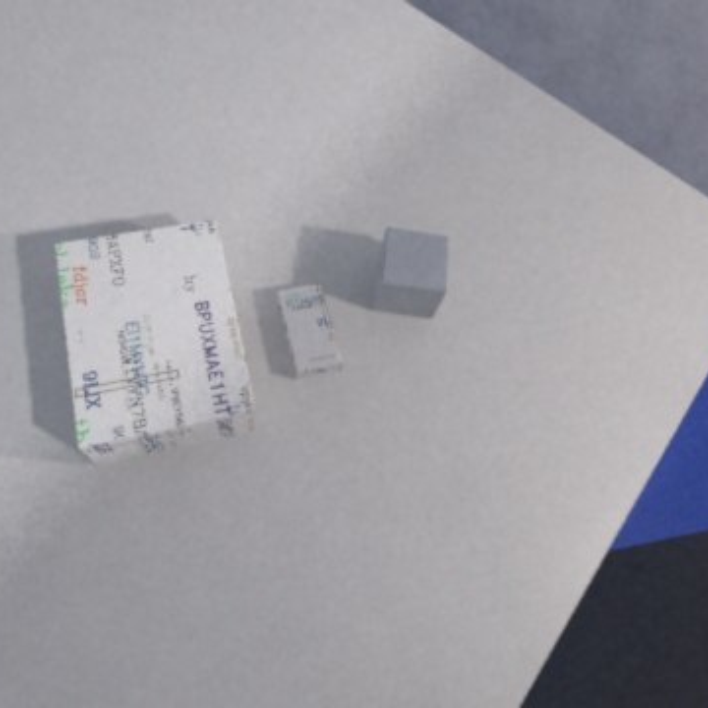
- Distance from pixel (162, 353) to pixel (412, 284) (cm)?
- approximately 17.0 cm
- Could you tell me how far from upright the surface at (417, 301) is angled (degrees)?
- approximately 0 degrees
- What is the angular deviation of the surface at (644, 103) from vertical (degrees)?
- approximately 0 degrees
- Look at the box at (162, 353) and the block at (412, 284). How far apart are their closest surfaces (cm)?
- approximately 10.0 cm
